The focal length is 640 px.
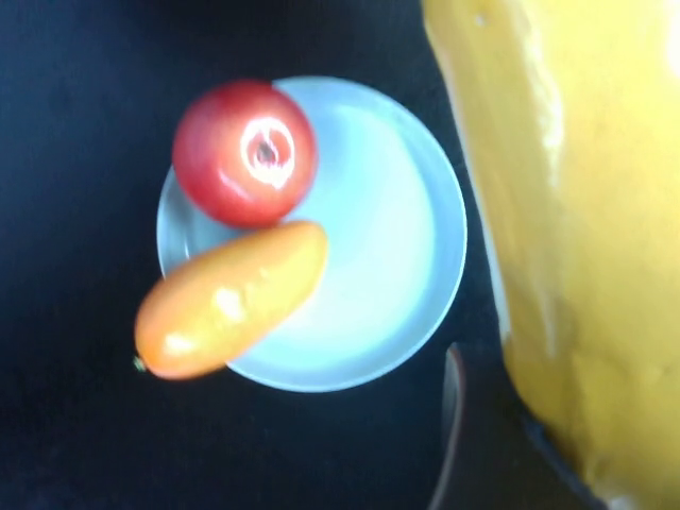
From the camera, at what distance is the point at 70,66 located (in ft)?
1.417

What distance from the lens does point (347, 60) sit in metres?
0.412

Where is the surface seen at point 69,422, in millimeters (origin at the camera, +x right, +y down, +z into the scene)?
(-172, 103, 418)

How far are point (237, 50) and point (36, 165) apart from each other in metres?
0.154

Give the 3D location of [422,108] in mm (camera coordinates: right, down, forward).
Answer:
(54, -97, 403)

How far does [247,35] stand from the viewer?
16.53 inches

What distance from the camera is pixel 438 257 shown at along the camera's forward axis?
392 mm

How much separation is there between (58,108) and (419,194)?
0.246 meters

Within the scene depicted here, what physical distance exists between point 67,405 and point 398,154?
0.267m

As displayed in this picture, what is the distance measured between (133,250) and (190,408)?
0.109 m

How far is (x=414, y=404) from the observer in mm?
393

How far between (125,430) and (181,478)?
0.047 metres

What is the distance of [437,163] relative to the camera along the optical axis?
0.393m

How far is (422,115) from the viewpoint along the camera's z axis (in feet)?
1.319

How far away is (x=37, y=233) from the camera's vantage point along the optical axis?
0.428m

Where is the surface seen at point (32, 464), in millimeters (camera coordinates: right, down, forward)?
(-197, 131, 419)

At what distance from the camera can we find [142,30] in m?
0.428

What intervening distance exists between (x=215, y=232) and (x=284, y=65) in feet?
0.383
